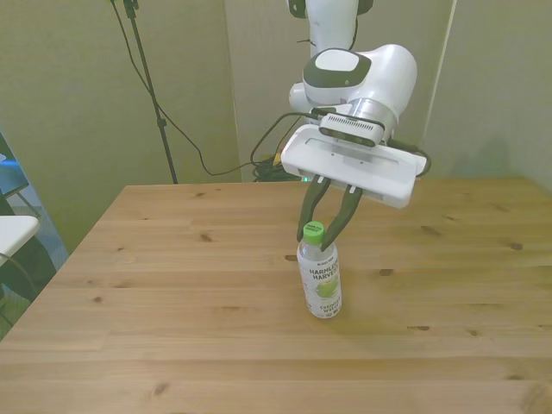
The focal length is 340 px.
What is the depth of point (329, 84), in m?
0.523
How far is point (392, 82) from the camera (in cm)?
50.3
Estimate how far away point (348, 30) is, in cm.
66.3
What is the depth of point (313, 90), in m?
0.540
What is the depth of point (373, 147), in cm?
48.9
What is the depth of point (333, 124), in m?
0.505
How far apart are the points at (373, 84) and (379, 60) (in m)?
0.047
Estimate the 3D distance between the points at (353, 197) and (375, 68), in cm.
20.8
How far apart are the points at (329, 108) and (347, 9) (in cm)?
22.5
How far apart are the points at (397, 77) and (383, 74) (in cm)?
2.1
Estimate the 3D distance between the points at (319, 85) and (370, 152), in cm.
13.7
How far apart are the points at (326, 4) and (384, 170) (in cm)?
37.1
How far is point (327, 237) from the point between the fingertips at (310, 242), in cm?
2.8
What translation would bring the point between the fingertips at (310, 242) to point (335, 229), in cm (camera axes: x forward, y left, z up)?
-0.9, -3.5, 1.9
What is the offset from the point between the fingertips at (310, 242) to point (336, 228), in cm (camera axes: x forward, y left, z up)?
-1.0, -3.6, 2.1
